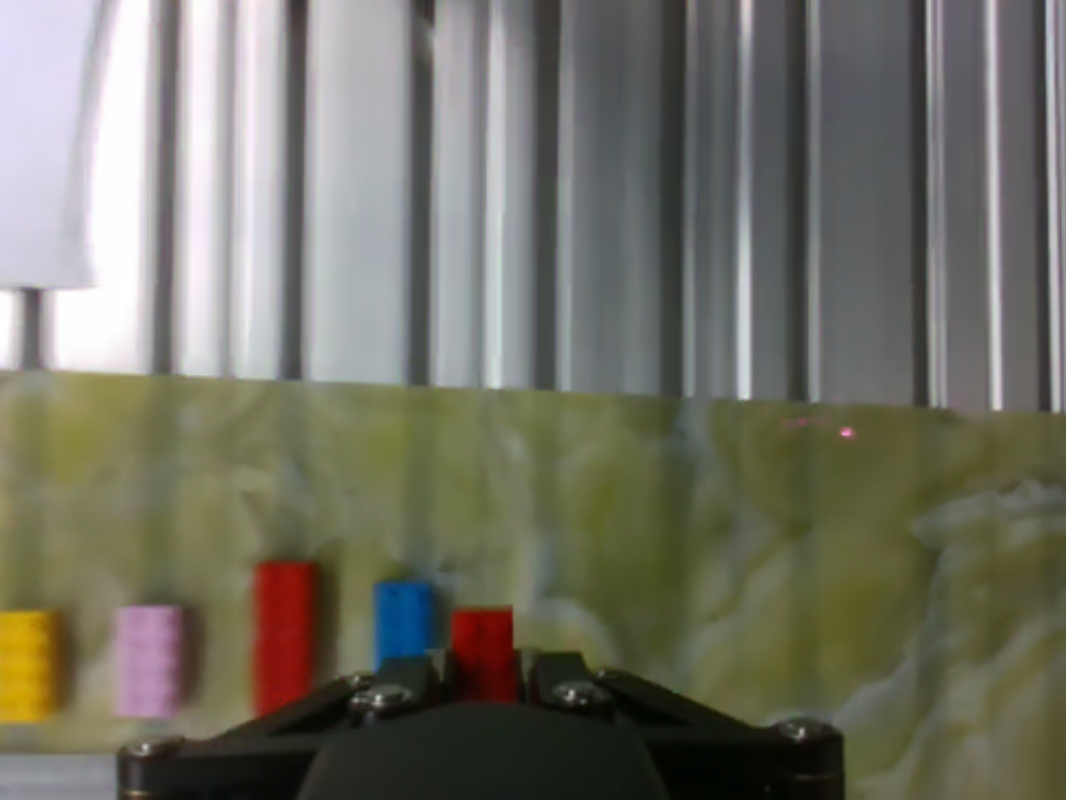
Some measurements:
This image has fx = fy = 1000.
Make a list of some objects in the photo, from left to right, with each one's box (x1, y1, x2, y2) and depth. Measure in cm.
- pink toy brick: [113, 607, 184, 718]; 29.1 cm
- blue toy brick: [373, 582, 433, 667]; 29.3 cm

